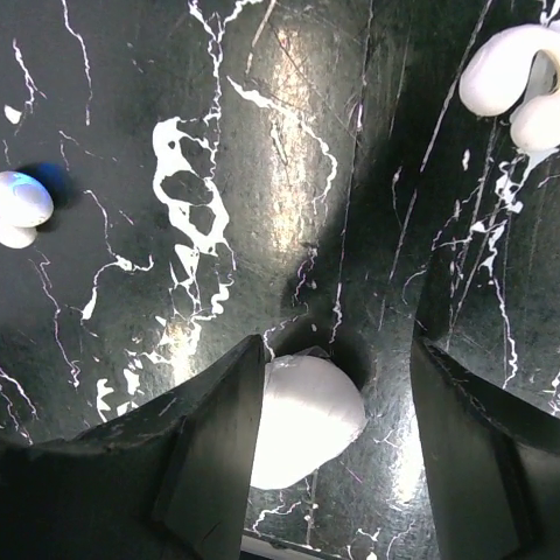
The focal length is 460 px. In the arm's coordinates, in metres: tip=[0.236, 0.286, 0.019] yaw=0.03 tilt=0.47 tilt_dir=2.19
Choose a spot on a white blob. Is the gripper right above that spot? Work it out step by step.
White blob: at (313, 419)
Spot straight below the gripper: (341, 330)
Offset right in the image ≈ -0.003 m
Offset up in the image ≈ -0.020 m
Image right, in the arm's axes = (cos(yaw), sin(yaw)) = (cos(0.03), sin(0.03)) = (1.000, 0.030)
Image up, in the arm's axes = (-sin(yaw), cos(yaw)) = (-0.030, 1.000)
Move = offset right × image right + offset up × image up = -0.003 × (1.000, 0.030) + (-0.020) × (-0.030, 1.000) = (-0.002, -0.020) m
New position = tip + move = (0.236, 0.286) + (-0.002, -0.020) = (0.234, 0.266) m
Length of the move = √((-0.002)² + (-0.020)²) = 0.02010 m
Lined up (within 0.02 m)? 0.02010 ≥ 0.02, so no
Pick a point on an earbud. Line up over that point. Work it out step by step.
Earbud: at (22, 204)
Spot straight below the gripper: (341, 330)
Offset right in the image ≈ -0.104 m
Offset up in the image ≈ 0.041 m
Image right, in the arm's axes = (cos(yaw), sin(yaw)) = (cos(0.03), sin(0.03)) = (1.000, 0.030)
Image up, in the arm's axes = (-sin(yaw), cos(yaw)) = (-0.030, 1.000)
Move = offset right × image right + offset up × image up = -0.104 × (1.000, 0.030) + 0.041 × (-0.030, 1.000) = (-0.105, 0.038) m
New position = tip + move = (0.236, 0.286) + (-0.105, 0.038) = (0.131, 0.324) m
Length of the move = √((-0.105)² + 0.038²) = 0.112 m
Lined up before moving (within 0.02 m)? 0.112 ≥ 0.02, so no
